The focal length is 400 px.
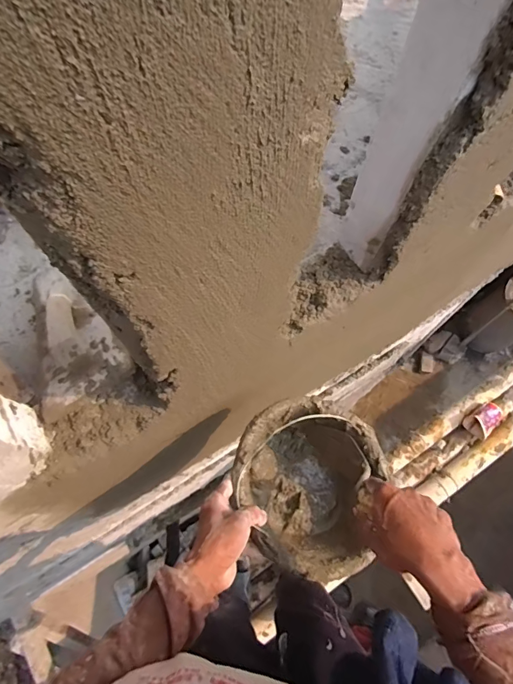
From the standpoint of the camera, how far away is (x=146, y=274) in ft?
0.867

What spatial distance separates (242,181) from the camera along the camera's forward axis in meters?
0.240

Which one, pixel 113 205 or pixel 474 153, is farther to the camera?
pixel 474 153

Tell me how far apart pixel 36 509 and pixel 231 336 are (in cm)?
40.5

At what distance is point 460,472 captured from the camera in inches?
55.43

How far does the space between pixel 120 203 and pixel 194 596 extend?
1.424ft

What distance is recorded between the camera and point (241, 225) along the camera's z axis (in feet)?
0.912

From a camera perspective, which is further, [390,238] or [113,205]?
[390,238]

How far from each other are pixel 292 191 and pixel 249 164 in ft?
0.188

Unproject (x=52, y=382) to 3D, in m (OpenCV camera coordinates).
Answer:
(-0.281, 0.055, 0.550)

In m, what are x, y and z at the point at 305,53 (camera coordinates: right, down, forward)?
(0.023, -0.137, 0.189)

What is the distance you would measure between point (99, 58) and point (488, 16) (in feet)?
0.995

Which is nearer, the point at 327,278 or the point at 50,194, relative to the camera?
the point at 50,194

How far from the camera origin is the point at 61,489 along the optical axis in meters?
0.567

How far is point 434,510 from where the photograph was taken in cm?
46.9

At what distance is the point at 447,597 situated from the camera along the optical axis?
37.6 centimetres

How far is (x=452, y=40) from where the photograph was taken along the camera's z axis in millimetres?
319

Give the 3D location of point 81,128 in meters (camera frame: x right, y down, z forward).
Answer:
(-0.070, -0.085, 0.159)

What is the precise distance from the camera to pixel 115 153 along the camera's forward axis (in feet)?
0.579

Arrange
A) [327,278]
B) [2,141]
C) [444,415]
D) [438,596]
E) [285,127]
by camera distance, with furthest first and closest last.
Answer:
[444,415] > [327,278] > [438,596] > [285,127] > [2,141]

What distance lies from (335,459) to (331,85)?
0.627 metres

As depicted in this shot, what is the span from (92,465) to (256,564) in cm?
95.6

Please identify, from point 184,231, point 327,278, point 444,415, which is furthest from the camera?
point 444,415
